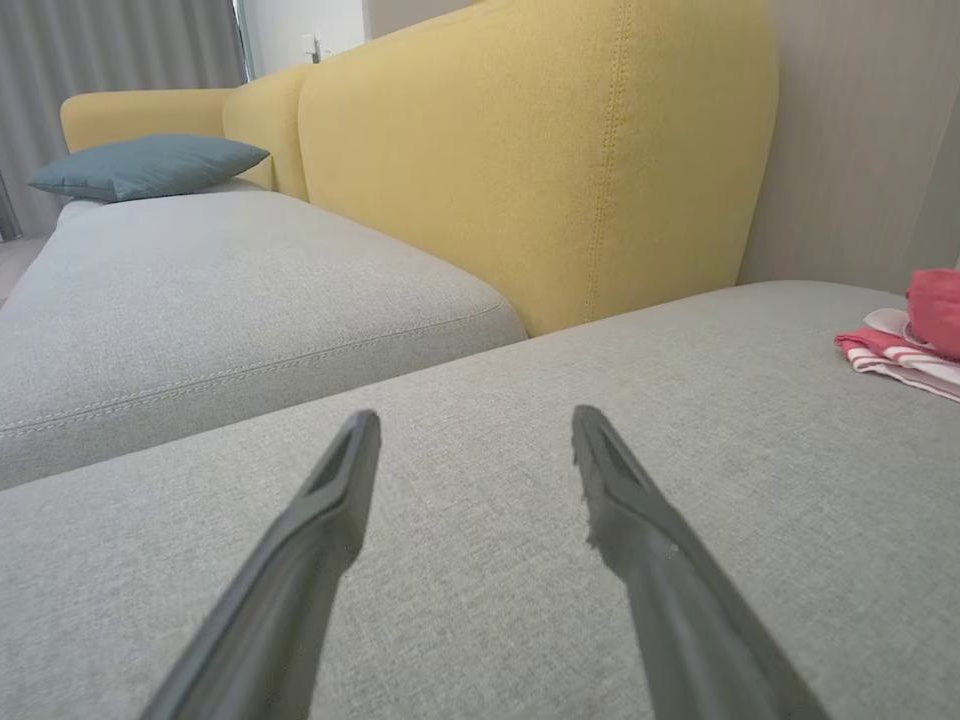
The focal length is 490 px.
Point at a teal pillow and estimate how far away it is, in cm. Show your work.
Position in the image: (155, 166)
Edge pixels: (30, 181), (267, 152)
Apparent span = √((267 − 30)² + (181 − 152)²) = 239 px
Actual span ≈ 65.9 cm
Distance from the camera = focal length × actual span ÷ apparent span = 490 × 65.9 ÷ 239 = 135.1 cm
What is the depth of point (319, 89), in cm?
112.0
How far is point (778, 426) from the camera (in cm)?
23.8
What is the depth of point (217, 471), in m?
0.231
